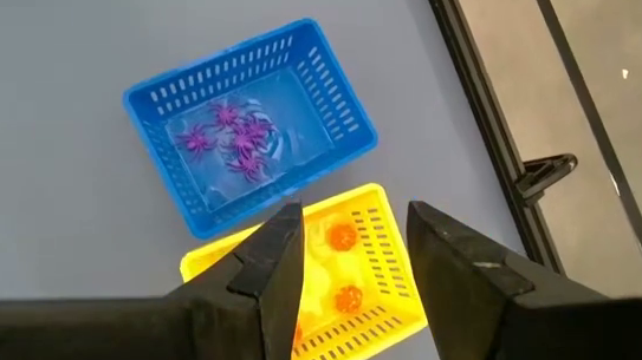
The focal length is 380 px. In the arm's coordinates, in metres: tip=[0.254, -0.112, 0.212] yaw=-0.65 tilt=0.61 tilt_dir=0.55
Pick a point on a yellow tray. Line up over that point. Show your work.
Yellow tray: at (344, 338)
Going straight down, the gripper lands at: (263, 236)
Offset right in the image: about 0.062 m
Offset up in the image: about -0.078 m
Image right, in the arm's axes = (cos(yaw), sin(yaw)) = (cos(-0.65), sin(-0.65)) = (0.796, -0.605)
Image up, in the arm's axes = (-sin(yaw), cos(yaw)) = (0.605, 0.796)
Move = offset right * image right + offset up * image up = 0.062 * (0.796, -0.605) + (-0.078) * (0.605, 0.796) = (0.002, -0.100) m
Target = tip + move = (0.254, -0.112) + (0.002, -0.100) = (0.256, -0.212) m
Distance to move = sqrt(0.002^2 + (-0.100)^2) = 0.100 m
Lined up to begin with (within 0.02 m)? 0.100 >= 0.02, so no
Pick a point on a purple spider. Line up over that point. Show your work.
Purple spider: at (250, 164)
Going straight down, the gripper lands at: (263, 236)
Offset right in the image: about -0.014 m
Offset up in the image: about 0.058 m
Image right, in the arm's axes = (cos(yaw), sin(yaw)) = (cos(-0.65), sin(-0.65)) = (0.796, -0.605)
Image up, in the arm's axes = (-sin(yaw), cos(yaw)) = (0.605, 0.796)
Move = offset right * image right + offset up * image up = -0.014 * (0.796, -0.605) + 0.058 * (0.605, 0.796) = (0.024, 0.055) m
Target = tip + move = (0.254, -0.112) + (0.024, 0.055) = (0.278, -0.057) m
Distance to move = sqrt(0.024^2 + 0.055^2) = 0.060 m
Lined up to begin with (within 0.02 m)? 0.060 >= 0.02, so no
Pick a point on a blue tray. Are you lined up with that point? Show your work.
Blue tray: at (273, 84)
Going straight down, the gripper lands at: (263, 236)
Offset right in the image: about 0.004 m
Offset up in the image: about 0.130 m
Image right, in the arm's axes = (cos(yaw), sin(yaw)) = (cos(-0.65), sin(-0.65)) = (0.796, -0.605)
Image up, in the arm's axes = (-sin(yaw), cos(yaw)) = (0.605, 0.796)
Move = offset right * image right + offset up * image up = 0.004 * (0.796, -0.605) + 0.130 * (0.605, 0.796) = (0.082, 0.101) m
Target = tip + move = (0.254, -0.112) + (0.082, 0.101) = (0.336, -0.011) m
Distance to move = sqrt(0.082^2 + 0.101^2) = 0.130 m
Lined up (within 0.02 m)? 0.130 >= 0.02, so no
